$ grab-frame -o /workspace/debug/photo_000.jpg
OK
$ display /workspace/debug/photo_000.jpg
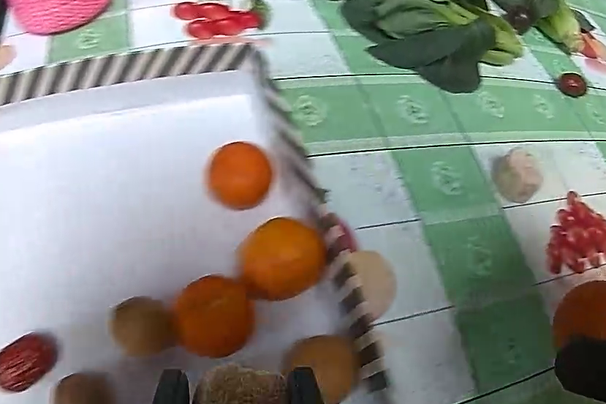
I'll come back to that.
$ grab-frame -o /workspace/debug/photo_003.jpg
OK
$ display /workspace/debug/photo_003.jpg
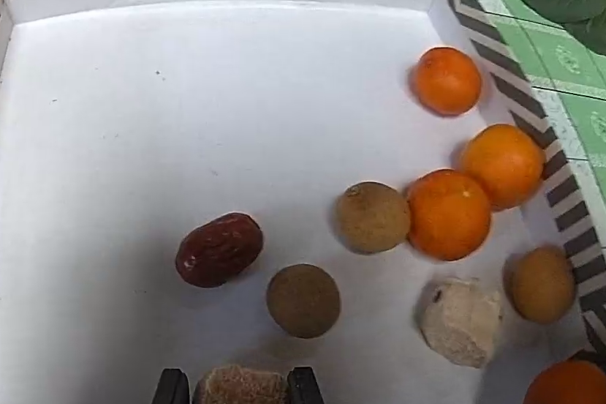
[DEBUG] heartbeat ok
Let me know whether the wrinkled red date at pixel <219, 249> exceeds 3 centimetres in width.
no
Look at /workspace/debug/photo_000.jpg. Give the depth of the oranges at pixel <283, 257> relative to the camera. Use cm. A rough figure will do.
18
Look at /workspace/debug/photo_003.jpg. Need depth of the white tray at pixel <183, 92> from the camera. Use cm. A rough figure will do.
17
